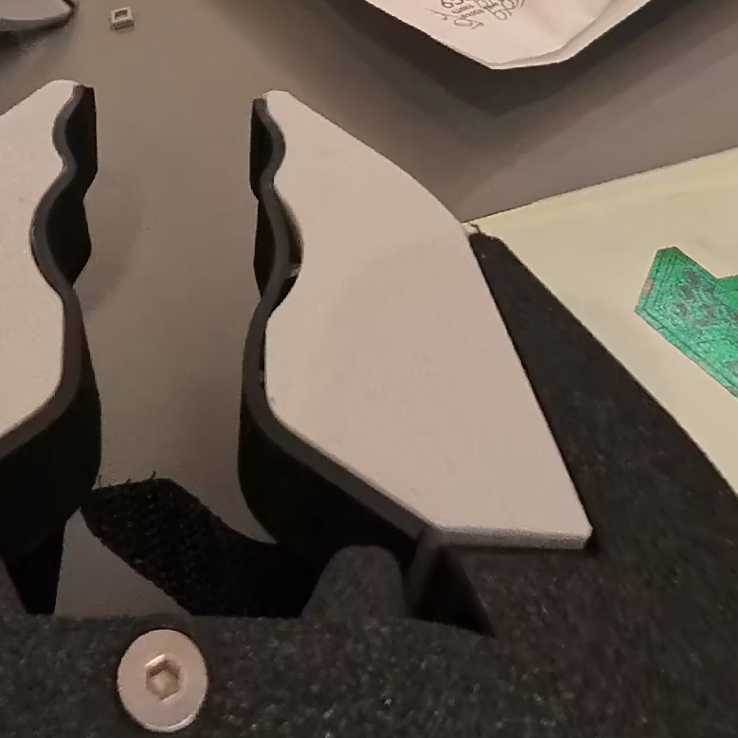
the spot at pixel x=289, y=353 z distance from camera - 81 mm
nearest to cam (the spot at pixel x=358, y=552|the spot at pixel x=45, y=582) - the spot at pixel x=358, y=552
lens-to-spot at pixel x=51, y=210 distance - 88 mm
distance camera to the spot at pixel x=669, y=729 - 66 mm
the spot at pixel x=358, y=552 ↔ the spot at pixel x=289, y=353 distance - 21 mm
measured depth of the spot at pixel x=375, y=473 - 74 mm
